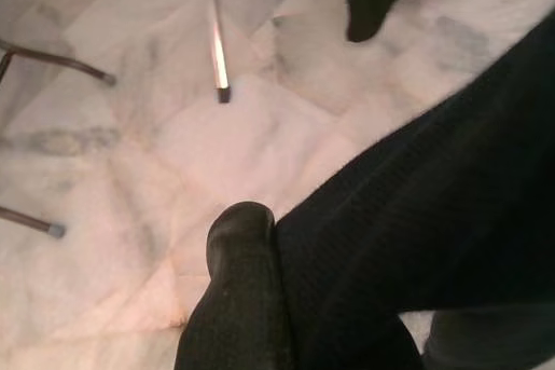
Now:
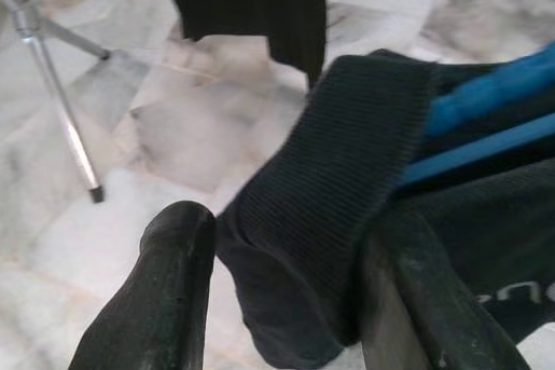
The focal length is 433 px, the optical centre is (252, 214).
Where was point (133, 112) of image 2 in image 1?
[275, 20]
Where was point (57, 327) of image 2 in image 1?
[164, 208]
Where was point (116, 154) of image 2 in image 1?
[250, 59]
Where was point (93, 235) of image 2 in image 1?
[212, 133]
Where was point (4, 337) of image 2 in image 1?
[118, 206]
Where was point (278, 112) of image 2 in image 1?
[429, 46]
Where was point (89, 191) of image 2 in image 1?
[218, 90]
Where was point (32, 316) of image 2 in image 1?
[145, 194]
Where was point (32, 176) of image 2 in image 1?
[168, 66]
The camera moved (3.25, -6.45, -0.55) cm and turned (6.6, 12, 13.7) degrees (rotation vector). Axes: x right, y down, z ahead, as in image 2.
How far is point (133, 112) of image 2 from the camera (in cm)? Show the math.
In image 1: (275, 20)
Lens distortion: small
Without the rotation = (275, 20) rotated by (-6.6, -12, -13.7) degrees = (145, 84)
Disparity in y = 84 − 112 = -28 px
Pixels from centre = 84 − 214 = -130 px
Depth = (focal length × move down − pixels from centre × move ahead) ÷ disparity = (433 × (-6.45) − (-130) × (-0.55)) ÷ (-28) = (-2792.85 − 71.5) ÷ (-28) = -2864.35 ÷ (-28) = 102.3 cm
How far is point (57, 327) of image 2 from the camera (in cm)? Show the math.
In image 1: (164, 208)
Lens distortion: small
Without the rotation = (164, 208) rotated by (-6.6, -12, -13.7) degrees = (71, 293)
Disparity in y = 293 − 327 = -34 px
Pixels from centre = 293 − 214 = 79 px
Depth = (focal length × move down − pixels from centre × move ahead) ÷ disparity = (433 × (-6.45) − 79 × (-0.55)) ÷ (-34) = (-2792.85 − (-43.45)) ÷ (-34) = -2749.4 ÷ (-34) = 80.9 cm
